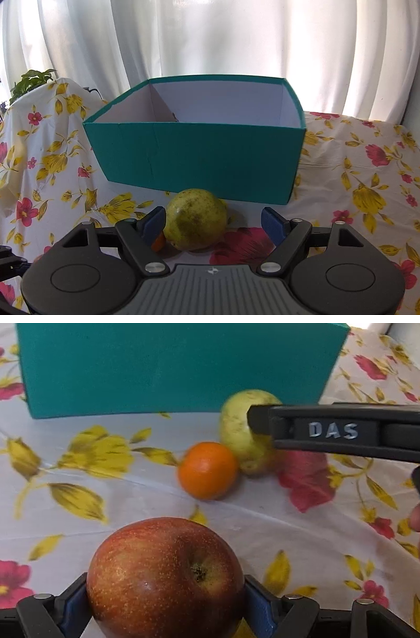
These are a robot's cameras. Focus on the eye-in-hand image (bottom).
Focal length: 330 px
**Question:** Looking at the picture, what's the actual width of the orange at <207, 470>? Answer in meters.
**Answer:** About 0.04 meters.

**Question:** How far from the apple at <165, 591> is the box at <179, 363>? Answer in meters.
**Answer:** About 0.20 meters.

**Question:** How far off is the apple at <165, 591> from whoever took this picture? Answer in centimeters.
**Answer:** About 10 centimeters.

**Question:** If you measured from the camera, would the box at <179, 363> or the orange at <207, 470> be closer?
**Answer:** The orange.

